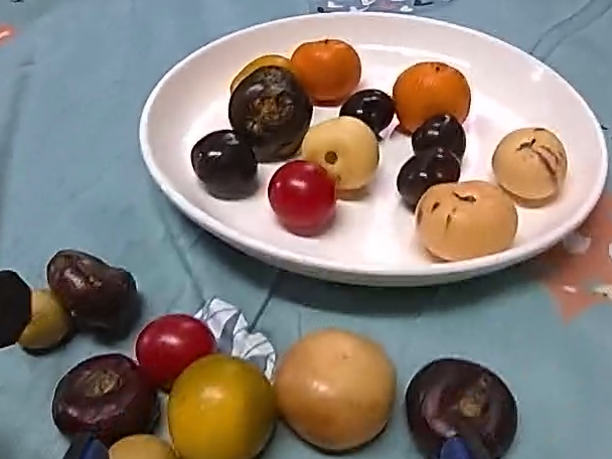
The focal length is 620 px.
Prompt: With the least rotation, the arm should get the small red fruit at x=172, y=342 off the edge of the image. Should the camera yaw left or right?
A) left
B) right
Response: B) right

Prompt: In the camera image, is it false that the small red fruit at x=172, y=342 isn't on the tan round fruit at x=334, y=379's left?
A) yes
B) no
Response: A) yes

Prompt: Between the claim that the yellow fruit at x=222, y=402 is further left than the tan round fruit at x=334, y=379 and the claim that the tan round fruit at x=334, y=379 is further left than the yellow fruit at x=222, y=402, which is mistaken, the first claim or the second claim?
A) the first claim
B) the second claim
Response: B) the second claim

